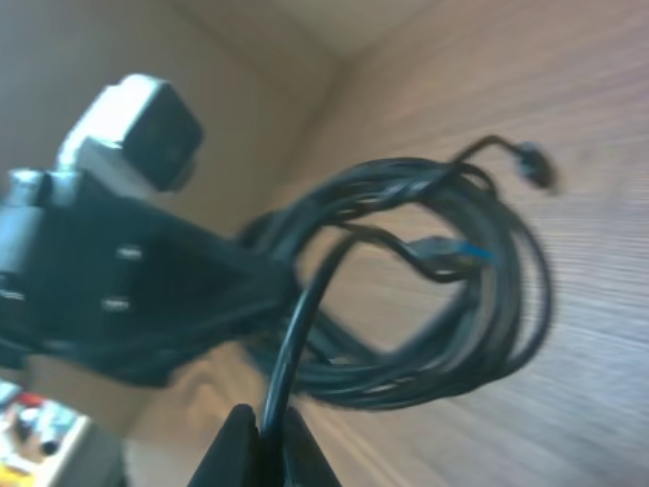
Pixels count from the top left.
the surface at (210, 272) distance from lens	183 millimetres
the surface at (107, 17) distance from lens	778 millimetres
the surface at (575, 279) distance from lens	289 millimetres
